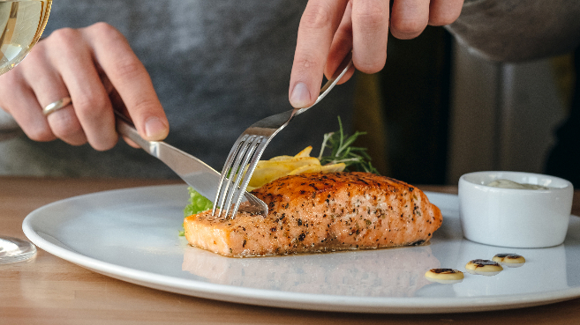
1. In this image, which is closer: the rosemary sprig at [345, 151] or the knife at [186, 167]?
the knife
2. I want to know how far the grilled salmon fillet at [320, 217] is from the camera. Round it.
~51 cm
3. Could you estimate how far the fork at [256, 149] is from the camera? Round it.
~50 cm
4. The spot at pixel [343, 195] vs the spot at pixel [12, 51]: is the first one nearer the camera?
no
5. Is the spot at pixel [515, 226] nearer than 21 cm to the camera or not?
no
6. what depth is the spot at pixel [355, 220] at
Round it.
~52 cm
